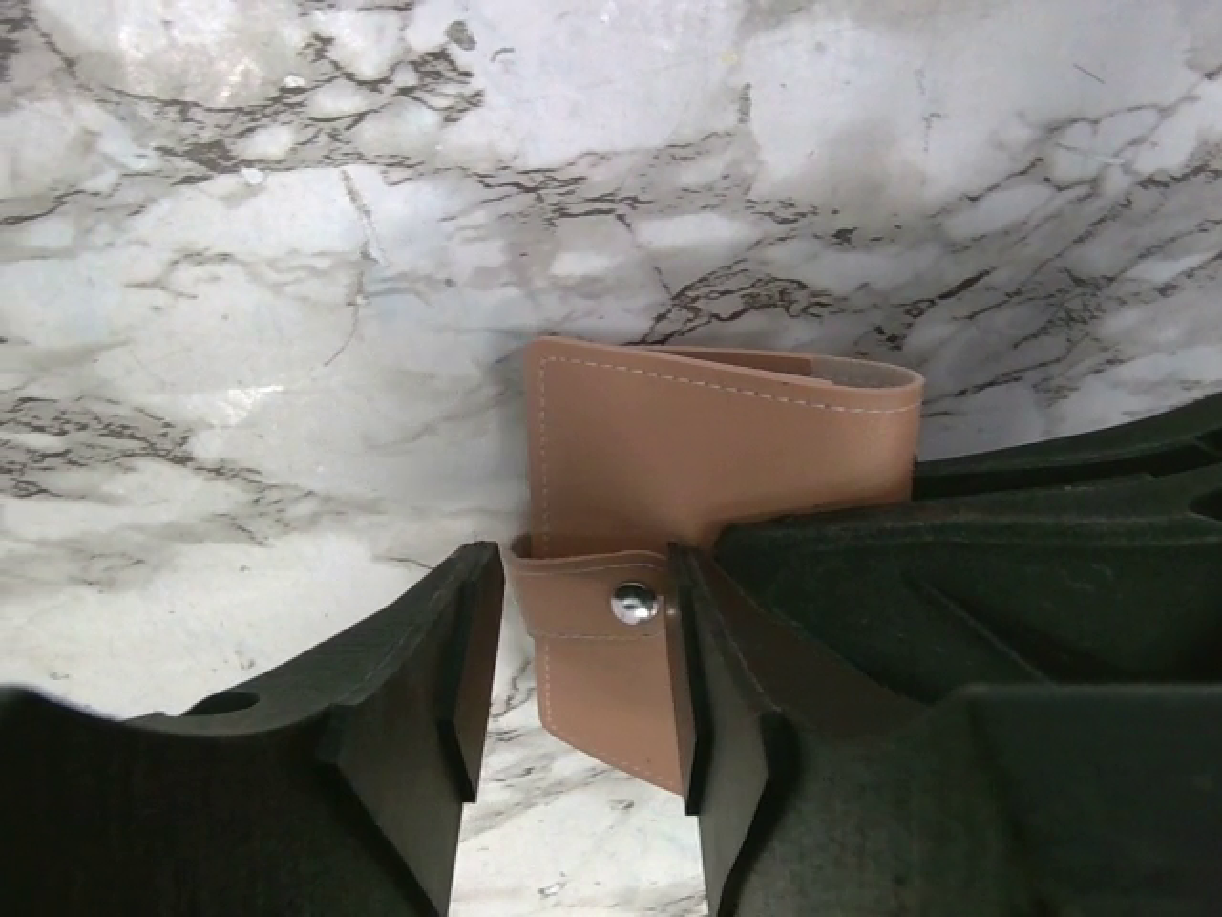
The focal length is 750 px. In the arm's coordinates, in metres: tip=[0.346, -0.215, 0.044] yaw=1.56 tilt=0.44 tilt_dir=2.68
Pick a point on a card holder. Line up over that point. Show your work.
Card holder: pixel (659, 444)
Going straight down, the gripper lands at: (575, 534)
Offset right in the image ~ 0.016 m
Offset up in the image ~ 0.023 m
Image right, in the arm's axes = (cos(yaw), sin(yaw)) = (cos(1.56), sin(1.56)) = (0.011, 1.000)
Image up, in the arm's axes = (-sin(yaw), cos(yaw)) = (-1.000, 0.011)
Move = offset right * image right + offset up * image up = 0.016 * (0.011, 1.000) + 0.023 * (-1.000, 0.011) = (-0.023, 0.016) m
New position = tip + move = (0.346, -0.215) + (-0.023, 0.016) = (0.323, -0.199) m
Length of the move = sqrt((-0.023)**2 + 0.016**2) = 0.028 m
Lined up before moving (within 0.02 m)? 0.028 >= 0.02, so no
